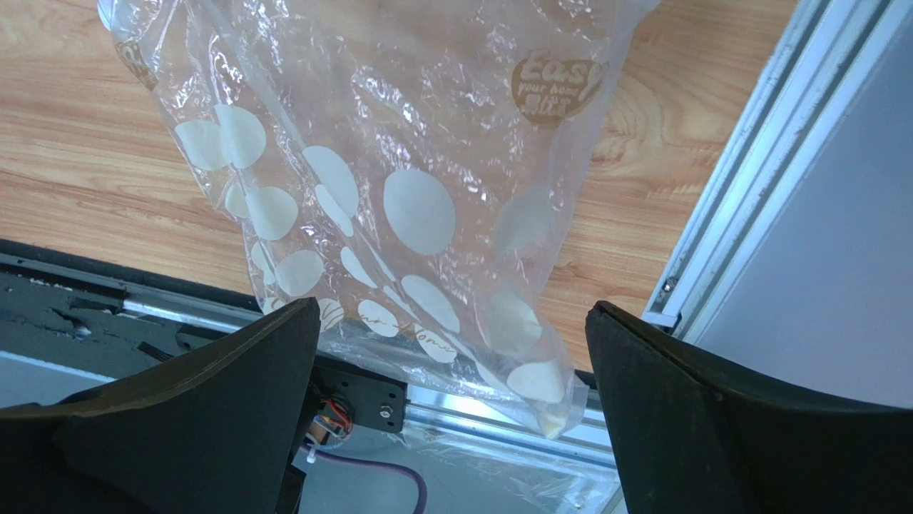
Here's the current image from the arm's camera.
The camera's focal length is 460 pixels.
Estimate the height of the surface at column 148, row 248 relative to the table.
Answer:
0.0 cm.
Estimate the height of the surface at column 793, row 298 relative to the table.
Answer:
1.7 cm.
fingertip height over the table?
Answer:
12.5 cm.
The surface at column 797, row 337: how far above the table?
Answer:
2.9 cm.
